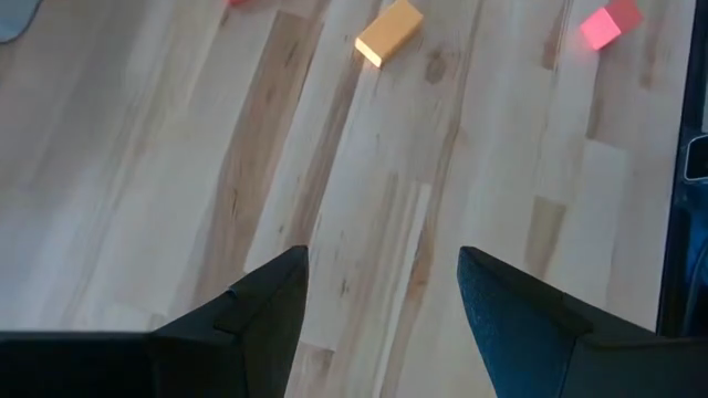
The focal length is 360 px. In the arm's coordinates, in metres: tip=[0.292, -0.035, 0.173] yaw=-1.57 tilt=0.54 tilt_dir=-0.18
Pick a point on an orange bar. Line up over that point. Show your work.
Orange bar: pixel (389, 32)
Where the gripper would land: (346, 267)
Error right in the picture ≈ 0.037 m
Error up in the picture ≈ 0.201 m
Picture right, in the arm's axes = (cos(yaw), sin(yaw)) = (cos(-1.57), sin(-1.57)) = (0.001, -1.000)
Picture up, in the arm's axes = (-sin(yaw), cos(yaw)) = (1.000, 0.001)
Move = error right · picture right + error up · picture up = 0.037 · (0.001, -1.000) + 0.201 · (1.000, 0.001) = (0.201, -0.037) m
Goal = tip + move = (0.292, -0.035) + (0.201, -0.037) = (0.493, -0.072) m
Length of the move = √(0.201² + (-0.037)²) = 0.204 m
Already lined up (within 0.02 m)? 0.204 ≥ 0.02, so no
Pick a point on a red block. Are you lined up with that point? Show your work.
Red block: pixel (608, 23)
Where the gripper would land: (346, 267)
Error right in the picture ≈ 0.239 m
Error up in the picture ≈ 0.216 m
Picture right, in the arm's axes = (cos(yaw), sin(yaw)) = (cos(-1.57), sin(-1.57)) = (0.001, -1.000)
Picture up, in the arm's axes = (-sin(yaw), cos(yaw)) = (1.000, 0.001)
Move = error right · picture right + error up · picture up = 0.239 · (0.001, -1.000) + 0.216 · (1.000, 0.001) = (0.216, -0.239) m
Goal = tip + move = (0.292, -0.035) + (0.216, -0.239) = (0.508, -0.274) m
Length of the move = √(0.216² + (-0.239)²) = 0.322 m
Lined up (within 0.02 m)? 0.322 ≥ 0.02, so no
